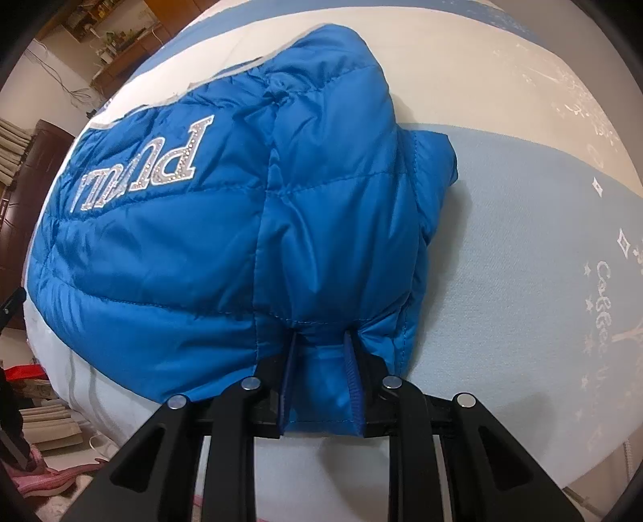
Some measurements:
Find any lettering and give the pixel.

x=141, y=169

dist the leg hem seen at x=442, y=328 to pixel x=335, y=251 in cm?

There isn't a leg hem in this view.

